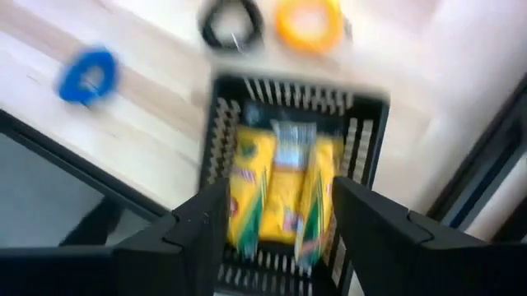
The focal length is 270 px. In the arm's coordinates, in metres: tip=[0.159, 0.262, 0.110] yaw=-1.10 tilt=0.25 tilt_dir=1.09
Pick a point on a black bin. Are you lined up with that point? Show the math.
Black bin: at (268, 275)
Going straight down, the gripper lands at: (295, 150)
Error right in the image ≈ -0.019 m
Error up in the image ≈ -0.100 m
Image right, in the arm's axes = (cos(yaw), sin(yaw)) = (cos(-1.10), sin(-1.10)) = (0.454, -0.891)
Image up, in the arm's axes = (-sin(yaw), cos(yaw)) = (0.891, 0.454)
Move = error right × image right + error up × image up = -0.019 × (0.454, -0.891) + (-0.100) × (0.891, 0.454) = (-0.098, -0.028) m
New position = tip + move = (0.159, 0.262) + (-0.098, -0.028) = (0.061, 0.234) m
Length of the move = √((-0.098)² + (-0.028)²) = 0.102 m
Lined up (within 0.02 m)? 0.102 ≥ 0.02, so no
